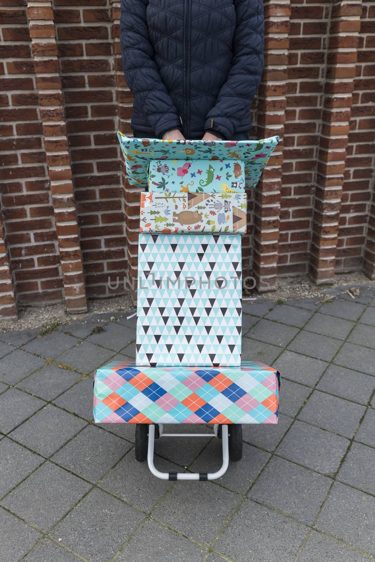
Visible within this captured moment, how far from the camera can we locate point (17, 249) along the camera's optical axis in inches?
140

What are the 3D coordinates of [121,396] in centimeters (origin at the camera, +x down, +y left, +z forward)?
(45, 26, 184)

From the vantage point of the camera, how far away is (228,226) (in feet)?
7.02

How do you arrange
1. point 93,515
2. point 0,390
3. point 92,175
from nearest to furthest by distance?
point 93,515
point 0,390
point 92,175

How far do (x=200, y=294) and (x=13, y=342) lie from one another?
1770mm

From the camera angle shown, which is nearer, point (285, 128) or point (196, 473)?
point (196, 473)

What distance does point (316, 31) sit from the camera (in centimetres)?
349

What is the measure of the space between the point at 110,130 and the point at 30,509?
2494 millimetres

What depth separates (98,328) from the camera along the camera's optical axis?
11.3 feet

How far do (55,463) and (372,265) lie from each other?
3.11 meters

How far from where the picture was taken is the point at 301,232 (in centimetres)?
405

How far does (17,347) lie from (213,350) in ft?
5.70

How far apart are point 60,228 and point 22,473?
5.85 feet

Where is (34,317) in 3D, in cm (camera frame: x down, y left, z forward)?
(28, 119, 362)

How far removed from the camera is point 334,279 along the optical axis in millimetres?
4137

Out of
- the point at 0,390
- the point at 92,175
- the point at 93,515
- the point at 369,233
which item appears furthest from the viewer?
the point at 369,233

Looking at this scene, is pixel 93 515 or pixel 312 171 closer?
pixel 93 515

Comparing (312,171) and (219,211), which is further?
(312,171)

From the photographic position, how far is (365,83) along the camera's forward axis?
3686 millimetres

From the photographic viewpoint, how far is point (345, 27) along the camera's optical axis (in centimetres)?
338

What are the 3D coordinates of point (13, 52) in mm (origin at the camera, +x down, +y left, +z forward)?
(-1503, 1144, 3055)

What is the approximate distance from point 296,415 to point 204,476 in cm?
77

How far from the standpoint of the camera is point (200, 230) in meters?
2.14
